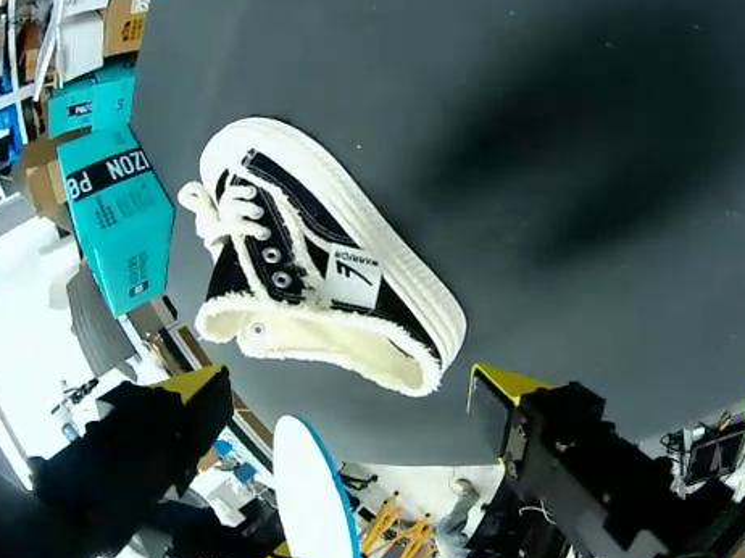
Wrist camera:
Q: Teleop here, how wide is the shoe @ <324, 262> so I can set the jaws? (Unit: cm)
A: 13.9 centimetres
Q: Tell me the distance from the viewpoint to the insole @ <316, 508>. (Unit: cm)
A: 16.5 centimetres
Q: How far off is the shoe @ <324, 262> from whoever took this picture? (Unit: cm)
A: 21.0 centimetres
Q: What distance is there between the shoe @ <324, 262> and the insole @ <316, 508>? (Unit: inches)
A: 6.4 inches
